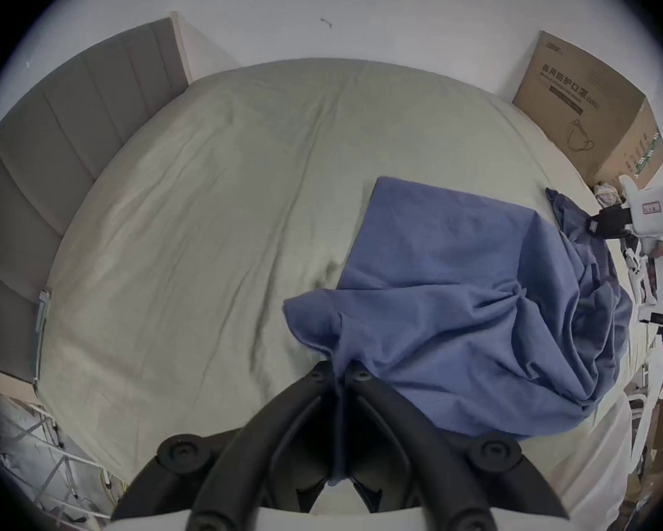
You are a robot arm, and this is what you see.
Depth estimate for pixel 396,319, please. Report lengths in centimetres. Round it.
Approx. 17 cm.
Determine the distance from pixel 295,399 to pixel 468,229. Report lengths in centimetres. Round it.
Approx. 23 cm.
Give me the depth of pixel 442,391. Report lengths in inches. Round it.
Approx. 6 in.
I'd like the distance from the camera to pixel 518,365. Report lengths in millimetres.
Approx. 145 mm.
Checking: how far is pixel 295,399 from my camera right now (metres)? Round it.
Approx. 0.07 m.
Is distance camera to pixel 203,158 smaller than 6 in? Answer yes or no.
No.
